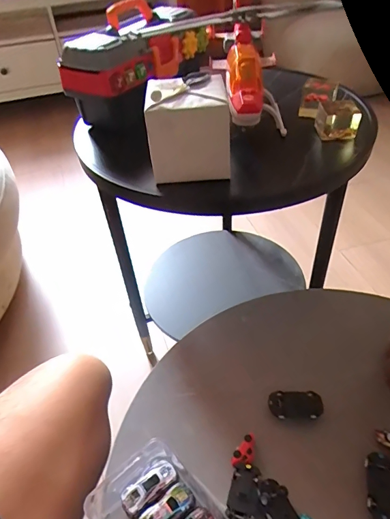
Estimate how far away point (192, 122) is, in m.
0.472
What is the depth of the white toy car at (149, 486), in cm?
43.0
